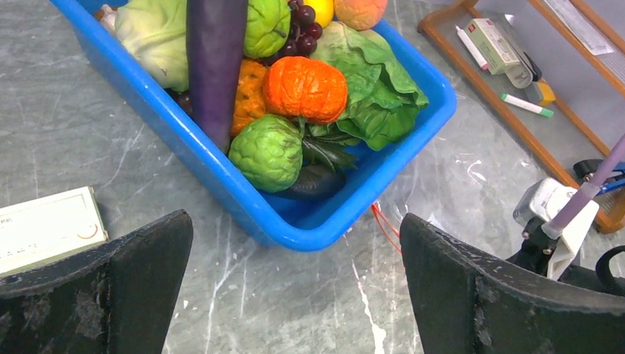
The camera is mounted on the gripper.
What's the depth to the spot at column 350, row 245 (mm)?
Approx. 442 millimeters.
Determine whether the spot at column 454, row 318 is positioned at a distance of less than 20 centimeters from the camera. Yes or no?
Yes.
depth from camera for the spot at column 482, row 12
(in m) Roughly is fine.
Approx. 0.81 meters.
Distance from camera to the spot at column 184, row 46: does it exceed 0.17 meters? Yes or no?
Yes.
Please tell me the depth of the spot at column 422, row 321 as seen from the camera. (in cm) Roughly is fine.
Approx. 12 centimeters.
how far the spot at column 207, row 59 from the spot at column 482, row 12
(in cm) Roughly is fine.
Approx. 75 centimeters.
